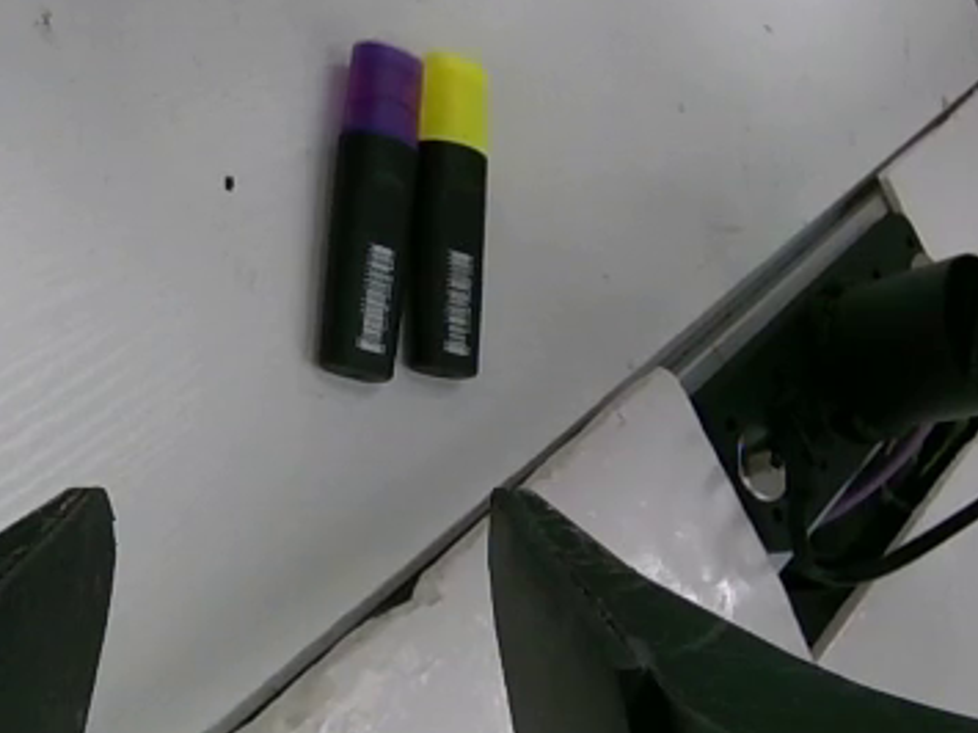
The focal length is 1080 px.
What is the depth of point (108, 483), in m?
0.273
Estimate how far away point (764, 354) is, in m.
0.427
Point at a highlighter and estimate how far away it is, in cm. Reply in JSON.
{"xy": [447, 254], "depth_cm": 33.3}
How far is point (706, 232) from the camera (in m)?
0.433
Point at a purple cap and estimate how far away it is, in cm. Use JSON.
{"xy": [387, 75], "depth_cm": 33.1}
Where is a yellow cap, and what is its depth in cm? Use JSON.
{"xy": [453, 100], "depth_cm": 34.3}
